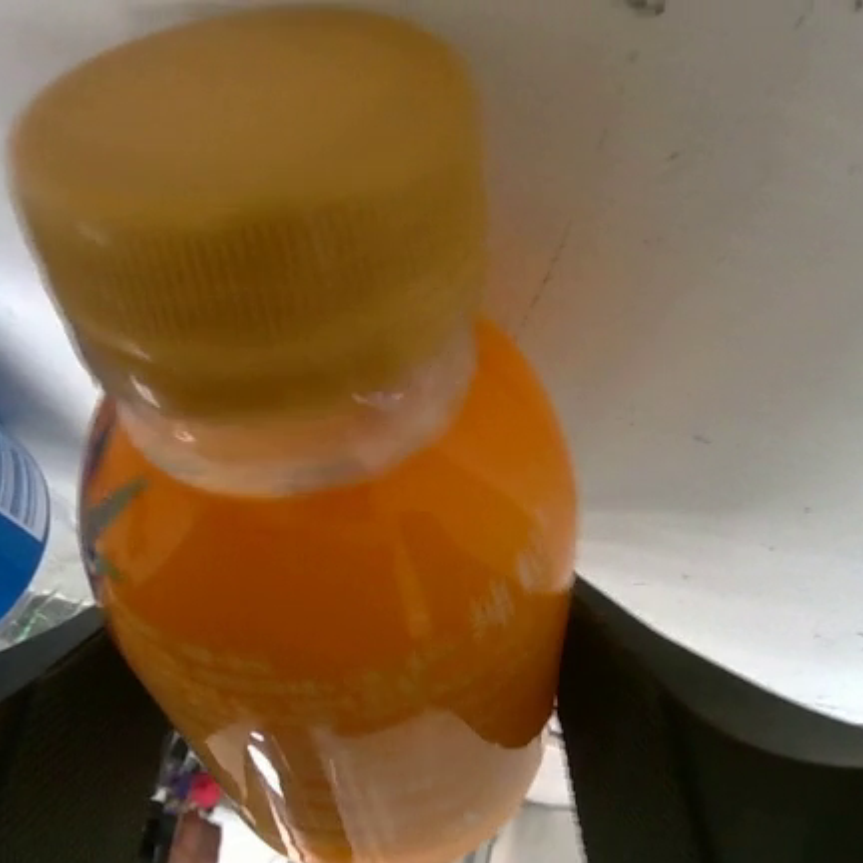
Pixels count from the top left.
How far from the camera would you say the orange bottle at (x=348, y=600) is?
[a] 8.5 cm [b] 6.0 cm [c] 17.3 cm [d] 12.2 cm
[a]
